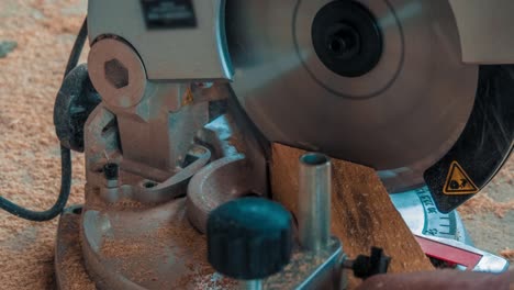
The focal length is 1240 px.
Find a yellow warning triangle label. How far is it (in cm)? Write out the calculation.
Position in the image: (458, 181)
Edges: (448, 171), (470, 193)
Apparent size = √((470 − 448)² + (193 − 171)²) = 31 px
True size ≈ 2.5 cm
Distance = focal length × true size ÷ apparent size = 1240 × 2.5 ÷ 31 = 100.0 cm
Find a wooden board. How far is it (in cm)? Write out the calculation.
Position in the image: (354, 210)
Edges: (272, 153), (433, 267)
Apparent size = √((433 − 272)² + (267 − 153)²) = 197 px
True size ≈ 16.1 cm
Distance = focal length × true size ÷ apparent size = 1240 × 16.1 ÷ 197 = 101.3 cm
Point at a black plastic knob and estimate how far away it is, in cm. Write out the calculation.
Position in the image: (249, 238)
Edges: (208, 249), (291, 227)
Apparent size = √((291 − 208)² + (249 − 227)²) = 86 px
True size ≈ 5.7 cm
Distance = focal length × true size ÷ apparent size = 1240 × 5.7 ÷ 86 = 82.2 cm
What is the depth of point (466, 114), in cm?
96.6
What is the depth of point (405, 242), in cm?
98.2
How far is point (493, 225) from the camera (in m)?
1.309
